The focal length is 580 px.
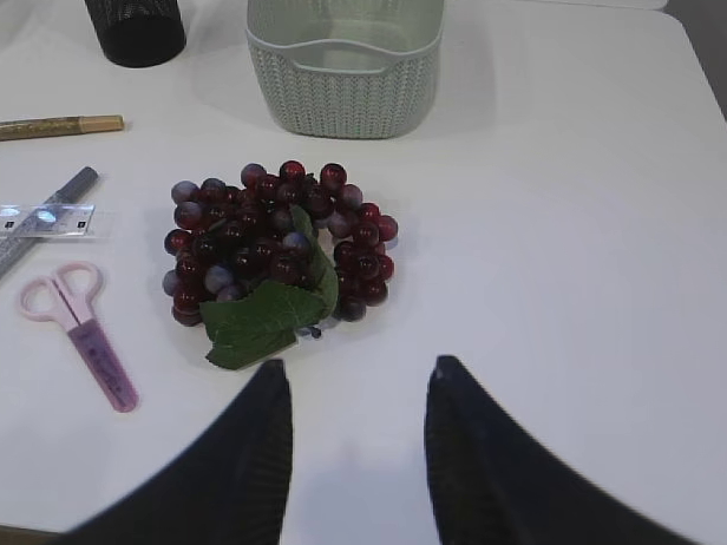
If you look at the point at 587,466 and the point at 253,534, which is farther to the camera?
the point at 587,466

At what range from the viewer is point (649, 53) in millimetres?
577

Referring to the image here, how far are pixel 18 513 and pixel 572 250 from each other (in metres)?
0.385

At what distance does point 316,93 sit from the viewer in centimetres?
44.3

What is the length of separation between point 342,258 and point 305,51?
15.4 cm

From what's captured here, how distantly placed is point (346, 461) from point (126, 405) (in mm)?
134

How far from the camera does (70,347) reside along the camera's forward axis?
0.372 m

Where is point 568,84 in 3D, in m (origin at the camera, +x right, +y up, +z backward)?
(0.193, 0.178, -0.544)

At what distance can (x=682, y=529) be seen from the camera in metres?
0.319

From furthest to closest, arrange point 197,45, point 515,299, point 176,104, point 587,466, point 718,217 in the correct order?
point 197,45 → point 176,104 → point 718,217 → point 515,299 → point 587,466

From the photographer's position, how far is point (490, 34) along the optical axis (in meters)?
0.590

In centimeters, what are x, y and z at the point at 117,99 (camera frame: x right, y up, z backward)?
(-21.9, 15.4, -51.5)

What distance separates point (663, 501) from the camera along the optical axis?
0.327 meters

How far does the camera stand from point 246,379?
0.363 m

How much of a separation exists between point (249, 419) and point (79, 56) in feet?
1.878

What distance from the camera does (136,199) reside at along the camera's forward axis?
446 millimetres

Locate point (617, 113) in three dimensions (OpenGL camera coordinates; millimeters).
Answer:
(229, 143, -521)

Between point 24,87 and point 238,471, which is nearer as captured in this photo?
point 238,471

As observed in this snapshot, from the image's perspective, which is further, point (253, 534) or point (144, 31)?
point (144, 31)

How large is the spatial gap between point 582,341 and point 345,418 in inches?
6.46

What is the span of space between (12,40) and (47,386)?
0.393m

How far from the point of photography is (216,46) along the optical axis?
1.853ft

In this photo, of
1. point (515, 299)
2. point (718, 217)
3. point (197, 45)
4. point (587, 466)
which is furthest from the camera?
point (197, 45)
